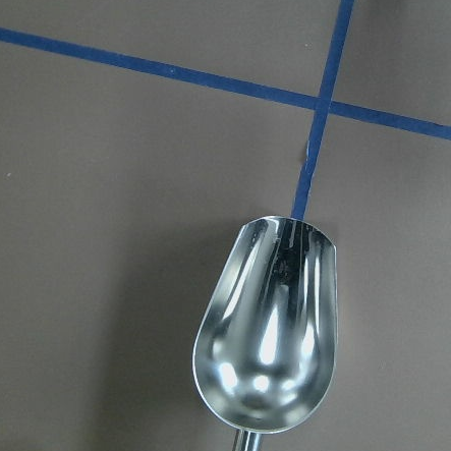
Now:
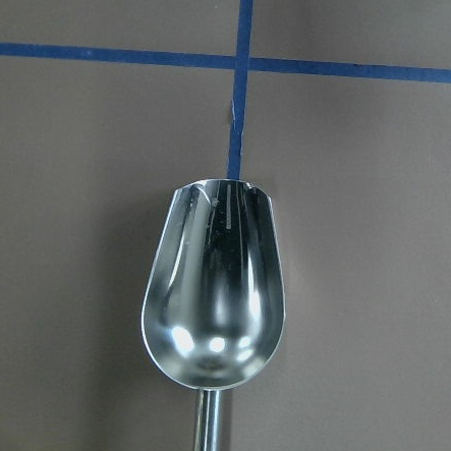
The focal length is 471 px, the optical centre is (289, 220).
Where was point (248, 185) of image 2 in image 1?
[315, 229]
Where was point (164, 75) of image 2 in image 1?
[244, 105]
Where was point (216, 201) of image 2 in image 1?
[278, 238]
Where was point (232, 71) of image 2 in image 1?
[312, 112]
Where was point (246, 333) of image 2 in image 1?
[291, 376]
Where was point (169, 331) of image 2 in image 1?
[216, 364]
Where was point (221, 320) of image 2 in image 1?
[269, 359]
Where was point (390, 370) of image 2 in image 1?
[423, 430]
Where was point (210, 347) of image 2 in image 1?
[253, 385]
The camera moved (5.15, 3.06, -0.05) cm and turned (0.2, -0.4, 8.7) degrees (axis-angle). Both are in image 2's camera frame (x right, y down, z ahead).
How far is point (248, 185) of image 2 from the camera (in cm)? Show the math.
Match in image 1: (315, 229)
Lens distortion: small
Corrected for the turn = (315, 229) rotated by (-0.2, 0.4, -8.7) degrees = (319, 226)
Disparity in x = 319 − 248 = 71 px
Pixels from centre = 319 − 289 = 30 px
Depth = (focal length × move right − pixels from centre × move ahead) / disparity = (471 × 5.15 − 30 × (-0.05)) / 71 = (2425.65 − (-1.5)) / 71 = 2427.15 / 71 = 34.2 cm
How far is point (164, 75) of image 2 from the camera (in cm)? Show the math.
Match in image 1: (244, 105)
Lens distortion: small
Corrected for the turn = (244, 105) rotated by (-0.2, 0.4, -8.7) degrees = (231, 115)
Disparity in x = 231 − 164 = 67 px
Pixels from centre = 231 − 289 = -58 px
Depth = (focal length × move right − pixels from centre × move ahead) / disparity = (471 × 5.15 − (-58) × (-0.05)) / 67 = (2425.65 − 2.9) / 67 = 2422.75 / 67 = 36.2 cm
